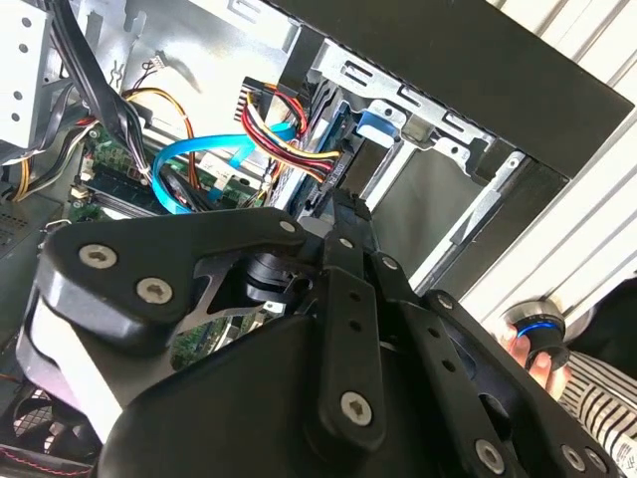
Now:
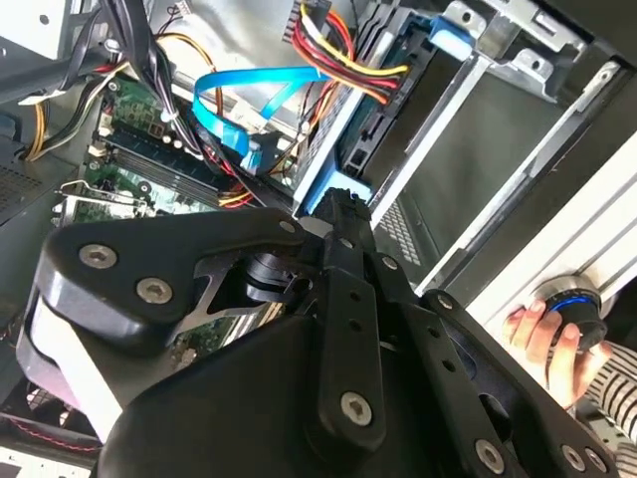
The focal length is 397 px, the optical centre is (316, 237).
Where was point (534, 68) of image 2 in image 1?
[454, 152]
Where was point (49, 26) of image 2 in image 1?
[19, 123]
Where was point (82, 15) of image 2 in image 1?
[60, 81]
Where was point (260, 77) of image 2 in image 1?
[220, 142]
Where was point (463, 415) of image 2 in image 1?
on the gripper
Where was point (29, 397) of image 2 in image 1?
[16, 423]
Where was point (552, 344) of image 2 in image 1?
hidden
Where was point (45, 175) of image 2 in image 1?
[31, 213]
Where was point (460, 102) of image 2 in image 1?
[391, 178]
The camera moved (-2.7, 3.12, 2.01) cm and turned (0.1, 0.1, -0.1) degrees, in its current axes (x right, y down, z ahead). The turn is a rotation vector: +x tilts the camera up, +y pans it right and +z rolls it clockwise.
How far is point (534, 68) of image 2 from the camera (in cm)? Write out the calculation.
In image 1: (454, 152)
Lens distortion: small
With the camera's turn undone = (454, 152) rotated by (-0.1, -0.1, 0.1) degrees = (453, 153)
Shift in y = 153 - 68 = 85 px
Pixels from centre = 153 - 237 = -84 px
Depth = (focal length · move down - pixels from centre · move ahead) / shift = (397 · 3.12 - (-84) · 2.01) / 85 = (1238.64 - (-168.84)) / 85 = 1407.48 / 85 = 16.6 cm
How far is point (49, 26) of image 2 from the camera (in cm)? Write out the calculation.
In image 1: (19, 123)
Lens distortion: small
With the camera's turn undone = (19, 123) rotated by (-0.1, -0.1, 0.1) degrees = (18, 123)
Shift in y = 123 - 26 = 97 px
Pixels from centre = 123 - 237 = -114 px
Depth = (focal length · move down - pixels from centre · move ahead) / shift = (397 · 3.12 - (-114) · 2.01) / 97 = (1238.64 - (-229.14)) / 97 = 1467.78 / 97 = 15.1 cm
